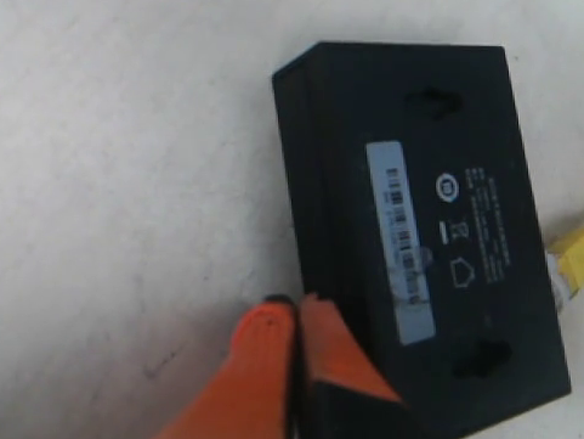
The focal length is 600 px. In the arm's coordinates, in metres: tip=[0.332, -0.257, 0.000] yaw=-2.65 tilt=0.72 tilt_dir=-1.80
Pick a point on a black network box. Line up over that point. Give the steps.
Black network box: at (332, 207)
Going straight down, the gripper lands at: (281, 335)
Offset right in the picture ≈ 0.001 m
Offset up in the picture ≈ 0.025 m
Picture right, in the arm's axes = (cos(yaw), sin(yaw)) = (cos(-2.65), sin(-2.65)) = (-0.882, -0.472)
Picture up, in the arm's axes = (-sin(yaw), cos(yaw)) = (0.472, -0.882)
Move = offset right × picture right + offset up × picture up = 0.001 × (-0.882, -0.472) + 0.025 × (0.472, -0.882) = (0.011, -0.023) m
Target = tip + move = (0.332, -0.257) + (0.011, -0.023) = (0.343, -0.280) m
Length of the move = √(0.011² + (-0.023)²) = 0.025 m
Lined up before moving (within 0.02 m)? 0.025 ≥ 0.02, so no
